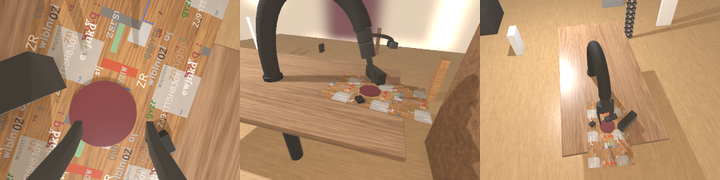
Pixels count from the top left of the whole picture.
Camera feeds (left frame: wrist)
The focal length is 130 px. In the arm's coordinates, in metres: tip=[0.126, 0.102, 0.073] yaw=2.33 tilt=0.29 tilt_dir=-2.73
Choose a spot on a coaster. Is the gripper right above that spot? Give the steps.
Coaster: pixel (104, 113)
Where the gripper would land: (113, 110)
Error right in the image ≈ -0.013 m
Error up in the image ≈ -0.004 m
Image right, in the arm's axes = (cos(yaw), sin(yaw)) = (cos(2.33), sin(2.33)) = (-0.688, 0.725)
Image up, in the arm's axes = (-sin(yaw), cos(yaw)) = (-0.725, -0.688)
Move = error right · image right + error up · image up = -0.013 · (-0.688, 0.725) + (-0.004) · (-0.725, -0.688) = (0.012, -0.007) m
Target = tip + move = (0.126, 0.102) + (0.012, -0.007) = (0.138, 0.095) m
Distance to move = √(0.012² + (-0.007)²) = 0.014 m
Lined up (within 0.02 m)? 0.014 < 0.02, so yes
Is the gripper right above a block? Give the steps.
Block: pixel (22, 81)
Where the gripper would land: (113, 110)
Error right in the image ≈ -0.093 m
Error up in the image ≈ 0.049 m
Image right, in the arm's axes = (cos(yaw), sin(yaw)) = (cos(2.33), sin(2.33)) = (-0.688, 0.725)
Image up, in the arm's axes = (-sin(yaw), cos(yaw)) = (-0.725, -0.688)
Move = error right · image right + error up · image up = -0.093 · (-0.688, 0.725) + 0.049 · (-0.725, -0.688) = (0.028, -0.101) m
Target = tip + move = (0.126, 0.102) + (0.028, -0.101) = (0.154, 0.001) m
Distance to move = √(0.028² + (-0.101)²) = 0.105 m
Lined up (within 0.02 m)? 0.105 ≥ 0.02, so no
